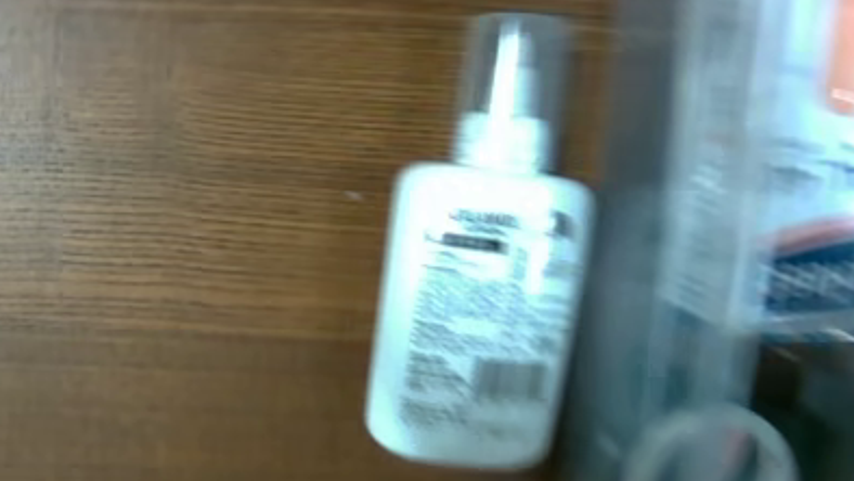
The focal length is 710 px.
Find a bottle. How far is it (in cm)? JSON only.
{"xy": [493, 217], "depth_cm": 21.4}
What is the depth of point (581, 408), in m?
0.26
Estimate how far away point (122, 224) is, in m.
0.24
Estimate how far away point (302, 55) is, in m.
0.24
